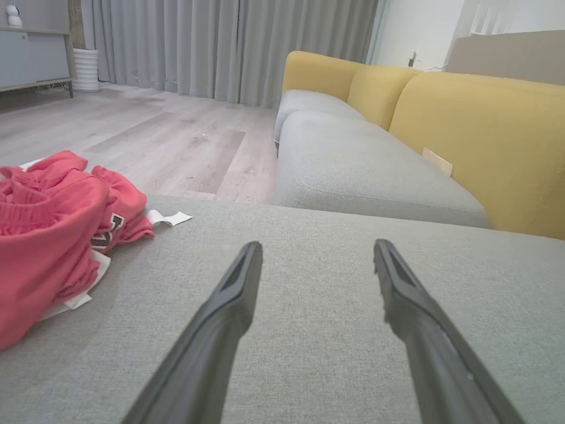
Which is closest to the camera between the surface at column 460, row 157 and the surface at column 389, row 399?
the surface at column 389, row 399
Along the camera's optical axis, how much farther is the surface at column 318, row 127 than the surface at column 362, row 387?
0.971 m
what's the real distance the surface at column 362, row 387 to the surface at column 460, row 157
0.982 m
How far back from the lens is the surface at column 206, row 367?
0.062 m
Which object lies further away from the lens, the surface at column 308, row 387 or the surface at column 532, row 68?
the surface at column 532, row 68
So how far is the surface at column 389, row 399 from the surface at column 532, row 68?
1.428 m
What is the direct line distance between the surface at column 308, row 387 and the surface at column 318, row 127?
1.093 m
